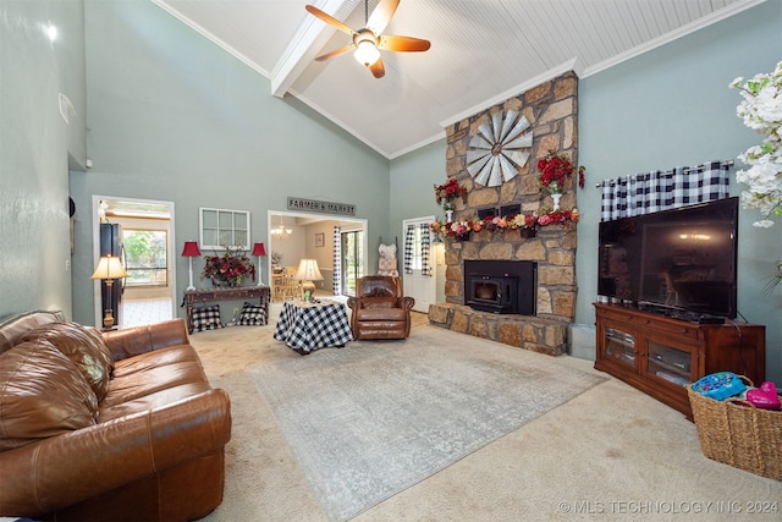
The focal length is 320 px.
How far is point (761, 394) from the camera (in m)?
1.778
